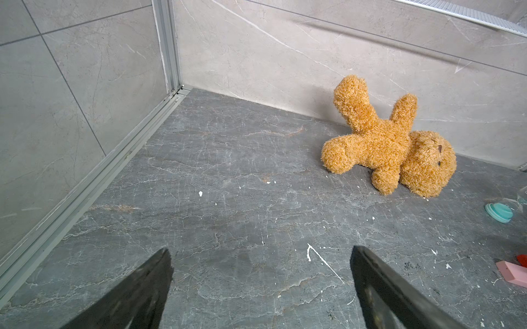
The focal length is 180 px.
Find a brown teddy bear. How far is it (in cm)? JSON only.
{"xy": [429, 166], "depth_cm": 37.4}
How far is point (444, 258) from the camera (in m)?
0.32
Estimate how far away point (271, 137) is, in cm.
46.1
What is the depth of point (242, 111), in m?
0.52
